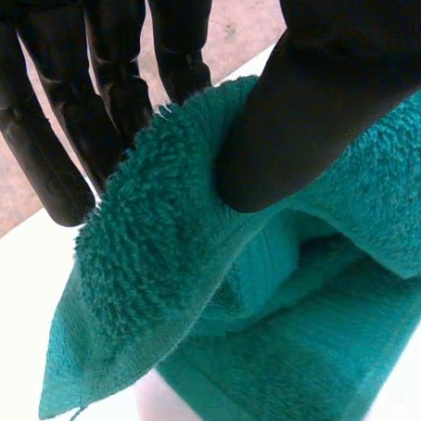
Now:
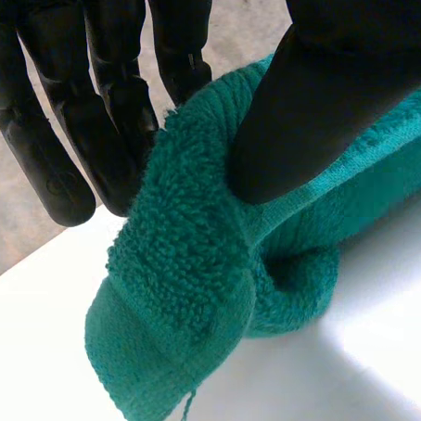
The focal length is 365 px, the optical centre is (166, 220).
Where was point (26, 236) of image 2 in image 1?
out of view
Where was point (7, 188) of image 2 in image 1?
out of view
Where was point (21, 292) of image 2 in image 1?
out of view
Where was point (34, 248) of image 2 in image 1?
out of view
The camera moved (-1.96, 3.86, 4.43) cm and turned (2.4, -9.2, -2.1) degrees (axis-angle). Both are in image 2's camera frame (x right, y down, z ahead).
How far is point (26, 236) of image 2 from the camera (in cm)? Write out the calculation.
Match in image 1: out of view, so can't triangulate
Depth ≈ 63.8 cm
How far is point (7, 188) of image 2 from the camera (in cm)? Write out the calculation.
Match in image 1: out of view, so can't triangulate
Depth ≈ 61.1 cm
